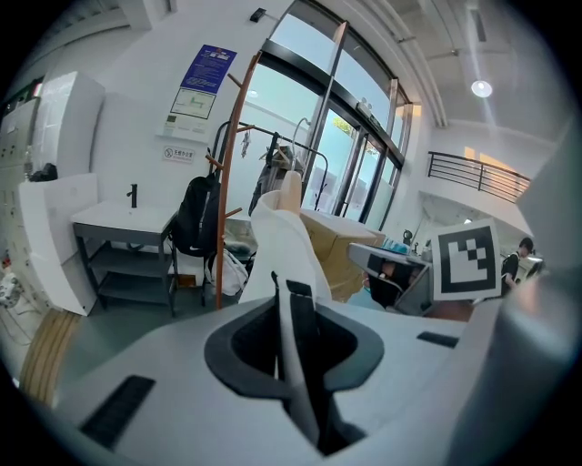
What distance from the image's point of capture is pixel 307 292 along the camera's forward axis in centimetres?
9.3

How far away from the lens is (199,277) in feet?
3.781

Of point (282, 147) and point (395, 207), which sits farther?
point (395, 207)

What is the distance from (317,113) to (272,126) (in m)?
0.629

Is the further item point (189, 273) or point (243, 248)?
point (243, 248)

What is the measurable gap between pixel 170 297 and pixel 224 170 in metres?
1.050

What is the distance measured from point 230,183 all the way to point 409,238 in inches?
121.12

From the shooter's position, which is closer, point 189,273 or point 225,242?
point 189,273

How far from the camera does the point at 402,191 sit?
112.61 inches

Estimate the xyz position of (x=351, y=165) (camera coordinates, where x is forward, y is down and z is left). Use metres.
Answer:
(1.923, -1.013, -0.945)

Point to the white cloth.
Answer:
(282,246)

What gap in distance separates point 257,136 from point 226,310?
5.195 feet

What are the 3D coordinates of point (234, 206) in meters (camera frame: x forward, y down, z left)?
(1.417, -0.260, 0.615)

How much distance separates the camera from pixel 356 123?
67.67 inches

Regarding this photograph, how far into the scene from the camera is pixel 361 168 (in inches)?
84.09

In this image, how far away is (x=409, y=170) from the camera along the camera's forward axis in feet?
8.767

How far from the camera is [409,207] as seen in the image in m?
2.761

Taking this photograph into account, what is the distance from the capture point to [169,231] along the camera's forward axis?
29.67 inches

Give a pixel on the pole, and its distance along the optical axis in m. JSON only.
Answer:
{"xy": [224, 173], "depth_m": 0.521}
